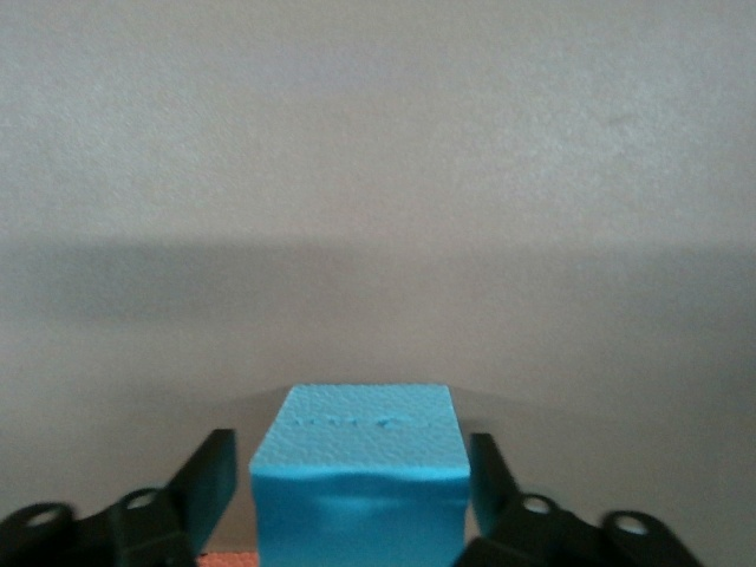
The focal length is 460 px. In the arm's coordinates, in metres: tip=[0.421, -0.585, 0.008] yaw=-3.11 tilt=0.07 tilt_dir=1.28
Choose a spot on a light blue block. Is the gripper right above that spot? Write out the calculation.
Light blue block: at (360, 484)
Going straight down, the gripper lands at: (353, 461)
Offset right in the image ≈ 0.006 m
Offset up in the image ≈ 0.016 m (measured parallel to the ground, though from here the point appears below the landing spot)
Image right, in the arm's axes = (cos(yaw), sin(yaw)) = (cos(-3.11), sin(-3.11)) = (-1.000, -0.032)
Image up, in the arm's axes = (-sin(yaw), cos(yaw)) = (0.032, -1.000)
Move = offset right · image right + offset up · image up = 0.006 · (-1.000, -0.032) + 0.016 · (0.032, -1.000) = (-0.005, -0.016) m
Goal = tip + move = (0.421, -0.585) + (-0.005, -0.016) = (0.416, -0.601) m
Distance to move = √((-0.005)² + (-0.016)²) = 0.017 m
Lined up (within 0.02 m)? 0.017 < 0.02, so yes
